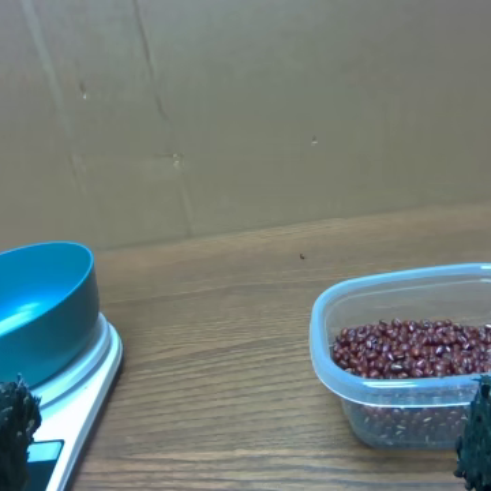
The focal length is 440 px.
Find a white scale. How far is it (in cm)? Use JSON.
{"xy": [71, 393], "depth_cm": 35.0}
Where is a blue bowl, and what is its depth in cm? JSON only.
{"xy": [7, 300], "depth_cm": 42.8}
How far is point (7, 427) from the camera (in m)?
0.083
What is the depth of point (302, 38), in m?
0.531
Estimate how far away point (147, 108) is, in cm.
57.9
